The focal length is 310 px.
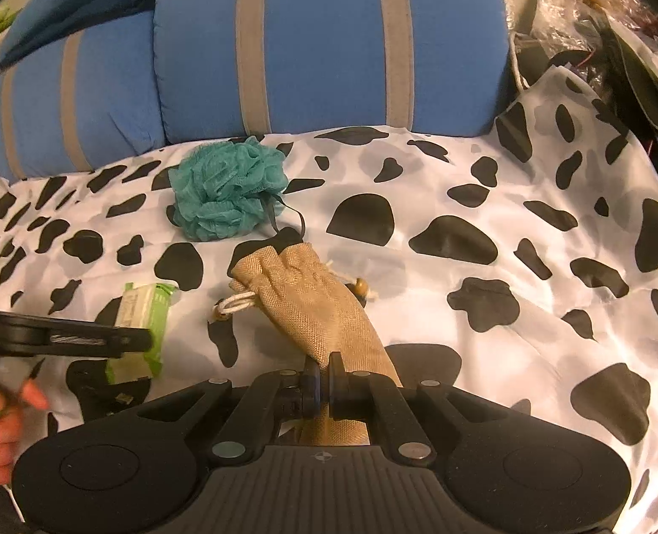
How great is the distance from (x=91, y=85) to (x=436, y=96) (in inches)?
23.63

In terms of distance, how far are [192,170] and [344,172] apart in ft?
0.600

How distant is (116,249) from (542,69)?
648 mm

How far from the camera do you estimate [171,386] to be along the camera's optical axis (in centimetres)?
21.7

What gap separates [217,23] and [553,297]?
56.9 cm

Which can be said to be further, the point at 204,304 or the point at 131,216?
the point at 131,216

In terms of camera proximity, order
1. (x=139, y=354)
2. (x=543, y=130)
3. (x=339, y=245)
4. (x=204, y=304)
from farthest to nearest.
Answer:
(x=543, y=130) → (x=339, y=245) → (x=204, y=304) → (x=139, y=354)

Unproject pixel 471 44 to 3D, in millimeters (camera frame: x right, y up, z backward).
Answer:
(214, 337, -353)

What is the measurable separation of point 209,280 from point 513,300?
27.9cm

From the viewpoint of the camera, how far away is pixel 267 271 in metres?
0.161

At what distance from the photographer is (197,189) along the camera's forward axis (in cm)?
28.9

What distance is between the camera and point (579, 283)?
248 mm

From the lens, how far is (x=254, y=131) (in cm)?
46.6

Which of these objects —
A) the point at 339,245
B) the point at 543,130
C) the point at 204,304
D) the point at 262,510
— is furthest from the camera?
the point at 543,130

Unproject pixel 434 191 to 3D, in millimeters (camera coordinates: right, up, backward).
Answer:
(113, 83, -324)

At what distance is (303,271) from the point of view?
0.547ft

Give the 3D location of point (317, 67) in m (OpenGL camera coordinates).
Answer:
(-0.015, 0.291, -0.397)

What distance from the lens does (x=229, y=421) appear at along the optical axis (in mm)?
64

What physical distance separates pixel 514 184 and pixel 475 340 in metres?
0.262

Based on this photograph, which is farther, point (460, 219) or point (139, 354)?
point (460, 219)

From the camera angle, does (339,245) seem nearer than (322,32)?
Yes

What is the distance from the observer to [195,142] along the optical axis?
0.478m

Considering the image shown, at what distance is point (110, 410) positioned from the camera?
0.644ft
